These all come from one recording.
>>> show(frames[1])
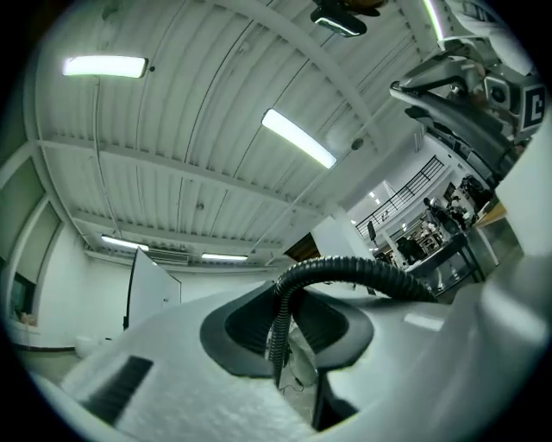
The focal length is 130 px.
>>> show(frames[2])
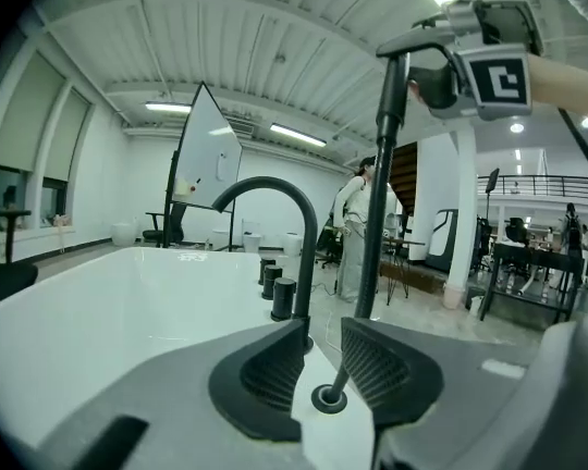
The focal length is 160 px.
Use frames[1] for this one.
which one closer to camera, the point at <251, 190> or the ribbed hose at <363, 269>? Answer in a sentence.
Between the ribbed hose at <363, 269> and the point at <251, 190>, the nearer to the camera turns out to be the ribbed hose at <363, 269>.
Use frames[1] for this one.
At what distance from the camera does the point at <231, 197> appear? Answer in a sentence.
The photo places the point at <231, 197> at a depth of 7.2 feet.
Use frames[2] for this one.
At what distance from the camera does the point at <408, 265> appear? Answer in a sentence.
The photo places the point at <408, 265> at a depth of 7.8 feet.
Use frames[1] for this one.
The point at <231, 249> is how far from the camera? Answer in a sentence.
Along the camera's viewing axis, the point at <231, 249> is 11.4 feet out.
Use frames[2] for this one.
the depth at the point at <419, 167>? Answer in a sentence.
From the lens, the point at <419, 167> is about 7.7 feet away.
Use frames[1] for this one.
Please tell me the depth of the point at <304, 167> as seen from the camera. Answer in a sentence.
The photo places the point at <304, 167> at a depth of 6.9 feet.
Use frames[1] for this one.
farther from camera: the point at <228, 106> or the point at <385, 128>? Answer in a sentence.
Seen from the camera, of the point at <228, 106> and the point at <385, 128> the further one is the point at <385, 128>.
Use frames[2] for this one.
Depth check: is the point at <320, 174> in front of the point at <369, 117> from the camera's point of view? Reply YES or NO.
NO
